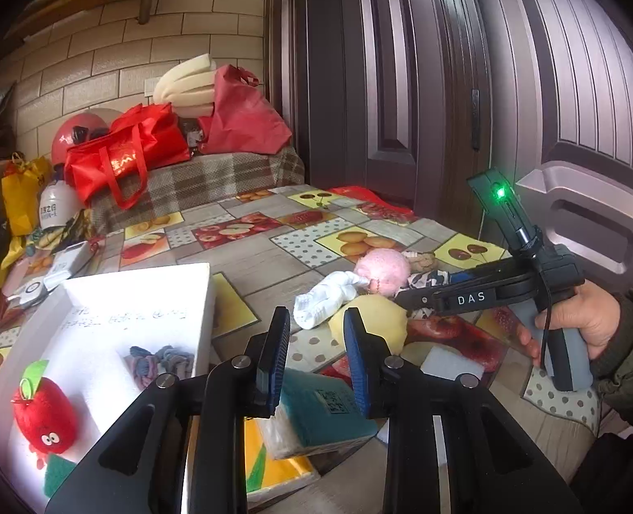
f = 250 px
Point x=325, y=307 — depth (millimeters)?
221mm from the camera.

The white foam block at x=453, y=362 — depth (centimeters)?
I'd say 16.5cm.

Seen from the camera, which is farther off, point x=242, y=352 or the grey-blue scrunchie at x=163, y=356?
Point x=242, y=352, by depth.

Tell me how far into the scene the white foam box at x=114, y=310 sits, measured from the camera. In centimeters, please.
Roughly 23.3cm from the viewpoint.

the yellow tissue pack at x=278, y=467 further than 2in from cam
yep

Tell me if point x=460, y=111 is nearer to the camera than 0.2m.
nope

